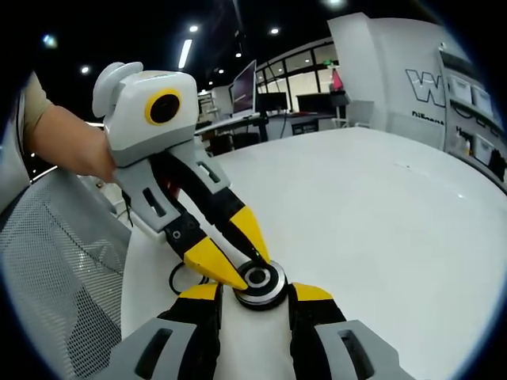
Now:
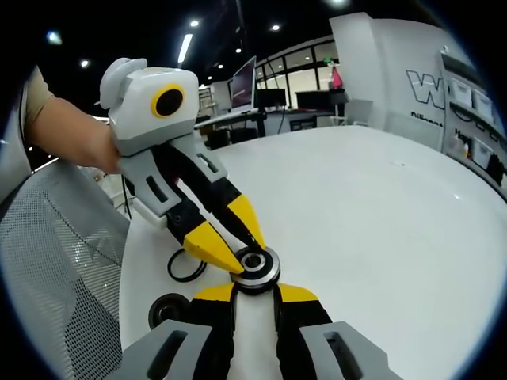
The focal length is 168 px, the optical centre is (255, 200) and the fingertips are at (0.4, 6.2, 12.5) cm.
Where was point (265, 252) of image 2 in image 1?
[270, 266]
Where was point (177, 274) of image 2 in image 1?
[178, 288]
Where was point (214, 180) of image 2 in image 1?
[215, 191]
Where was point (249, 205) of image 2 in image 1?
[253, 217]
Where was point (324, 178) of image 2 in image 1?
[328, 183]
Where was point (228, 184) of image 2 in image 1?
[231, 195]
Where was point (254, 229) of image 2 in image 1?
[259, 244]
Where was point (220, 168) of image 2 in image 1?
[222, 177]
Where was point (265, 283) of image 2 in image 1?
[270, 299]
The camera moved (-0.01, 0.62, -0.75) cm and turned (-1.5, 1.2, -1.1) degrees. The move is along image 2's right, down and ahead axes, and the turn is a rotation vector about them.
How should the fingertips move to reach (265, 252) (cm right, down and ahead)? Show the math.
Same point in image 1: (270, 266)
Lens distortion: small
With the camera's turn undone = (270, 266) rotated by (1.5, -1.2, 1.1) degrees = (265, 261)
Parallax in y = 261 - 252 = 9 px, too small to triangulate
Estimated depth ≈ 13.2 cm
Right of the camera = (x - centre x) * depth / focal length = (265 - 255) * 13.2 / 168 = 0.8 cm
Down from the camera = (y - centre y) * depth / focal length = (252 - 200) * 13.2 / 168 = 4.1 cm
From the fingertips = (right, down, depth) - fingertips = (0.8, 4.1, 13.2) - (0.4, 6.2, 12.5) = (0.4, -2.1, 0.7) cm
Would the fingertips close on that exact spot? no
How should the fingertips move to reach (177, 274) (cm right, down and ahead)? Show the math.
Same point in image 1: (178, 288)
Lens distortion: too large to triangulate
Estimated depth ≈ 14.3 cm
Right of the camera ≈ -7.9 cm
Down from the camera ≈ 7.4 cm
From the fingertips = (right, down, depth) - fingertips = (-7.9, 7.4, 14.3) - (0.4, 6.2, 12.5) = (-8.3, 1.2, 1.8) cm
Would the fingertips close on that exact spot? no
